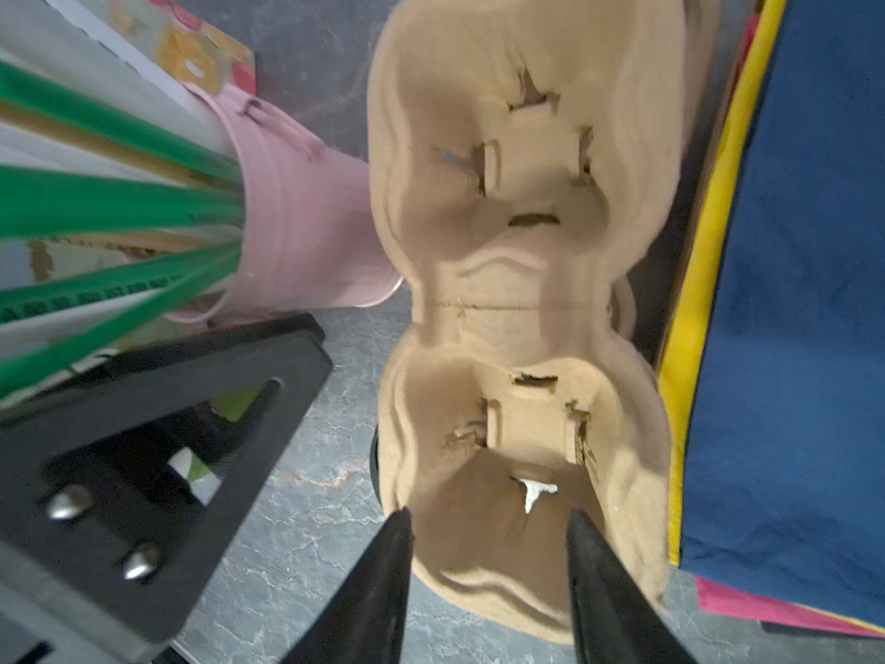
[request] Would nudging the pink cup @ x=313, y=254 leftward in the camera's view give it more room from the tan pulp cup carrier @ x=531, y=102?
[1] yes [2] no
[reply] [1] yes
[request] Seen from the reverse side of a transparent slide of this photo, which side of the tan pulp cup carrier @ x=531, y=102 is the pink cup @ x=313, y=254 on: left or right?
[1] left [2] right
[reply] [2] right
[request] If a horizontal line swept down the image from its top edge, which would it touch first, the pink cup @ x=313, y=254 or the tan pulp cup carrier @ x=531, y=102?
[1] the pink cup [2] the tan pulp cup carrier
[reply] [2] the tan pulp cup carrier
